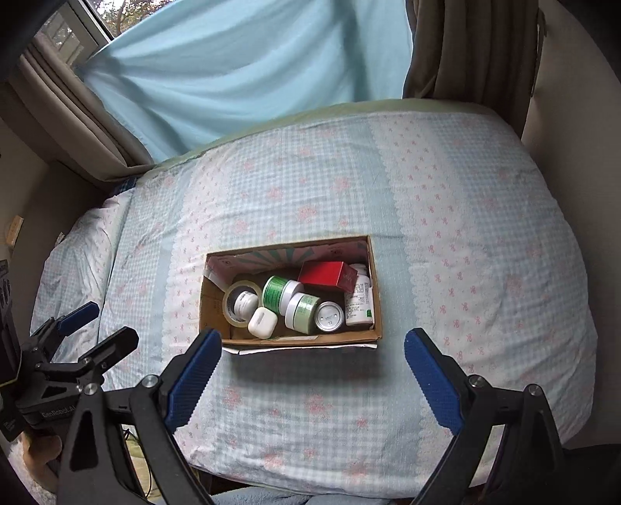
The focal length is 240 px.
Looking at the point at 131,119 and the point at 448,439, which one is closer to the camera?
the point at 448,439

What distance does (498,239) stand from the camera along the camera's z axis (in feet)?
1.280

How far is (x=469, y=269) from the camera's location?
39.6 cm

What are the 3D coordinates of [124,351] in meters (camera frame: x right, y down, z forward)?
(-0.126, 0.057, 0.116)

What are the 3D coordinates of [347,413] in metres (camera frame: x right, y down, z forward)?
(0.064, 0.261, 0.362)

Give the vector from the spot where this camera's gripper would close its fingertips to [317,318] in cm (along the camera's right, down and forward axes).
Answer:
(1.0, 5.3, 27.4)

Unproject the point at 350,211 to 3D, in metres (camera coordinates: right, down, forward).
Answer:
(0.084, -0.118, 0.499)

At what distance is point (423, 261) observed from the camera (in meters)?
0.428

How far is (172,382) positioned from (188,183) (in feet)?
2.554

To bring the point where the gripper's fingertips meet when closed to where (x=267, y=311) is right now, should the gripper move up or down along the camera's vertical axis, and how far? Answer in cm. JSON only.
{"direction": "down", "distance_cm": 4.4}

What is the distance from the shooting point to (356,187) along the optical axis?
0.518 m

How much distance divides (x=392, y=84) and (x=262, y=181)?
27.48 inches

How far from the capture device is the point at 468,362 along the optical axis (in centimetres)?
33.5

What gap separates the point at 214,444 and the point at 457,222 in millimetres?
711

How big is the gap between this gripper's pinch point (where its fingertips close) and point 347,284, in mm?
263

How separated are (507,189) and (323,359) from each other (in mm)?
581

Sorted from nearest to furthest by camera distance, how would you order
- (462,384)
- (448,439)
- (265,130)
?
(462,384)
(448,439)
(265,130)

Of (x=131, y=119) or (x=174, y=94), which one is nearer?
(x=174, y=94)

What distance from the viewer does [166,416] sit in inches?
2.38

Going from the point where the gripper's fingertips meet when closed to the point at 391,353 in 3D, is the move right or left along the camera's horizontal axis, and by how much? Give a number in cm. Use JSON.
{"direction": "right", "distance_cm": 14.2}

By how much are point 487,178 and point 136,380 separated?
1079 mm

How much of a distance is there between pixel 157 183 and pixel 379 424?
1.023 metres

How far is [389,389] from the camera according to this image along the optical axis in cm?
36.1

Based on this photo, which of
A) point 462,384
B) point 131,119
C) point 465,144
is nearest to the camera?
point 462,384

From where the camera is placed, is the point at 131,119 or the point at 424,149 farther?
the point at 131,119

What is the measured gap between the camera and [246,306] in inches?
16.82

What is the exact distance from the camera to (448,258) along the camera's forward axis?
0.415 metres
